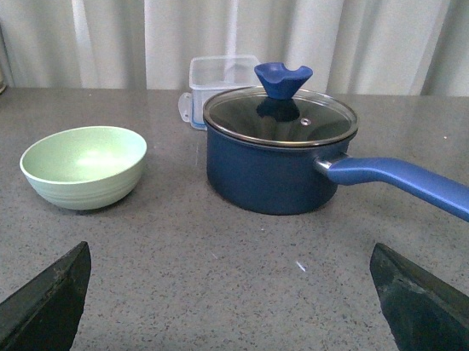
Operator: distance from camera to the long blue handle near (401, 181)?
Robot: I'd estimate 260 millimeters.
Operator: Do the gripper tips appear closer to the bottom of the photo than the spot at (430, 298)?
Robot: No.
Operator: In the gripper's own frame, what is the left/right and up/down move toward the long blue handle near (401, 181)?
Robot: The gripper should go 150 millimeters to the right and 65 millimeters down.
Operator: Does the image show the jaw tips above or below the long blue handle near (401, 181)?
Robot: The jaw tips appear below the long blue handle near (401, 181) in the image.
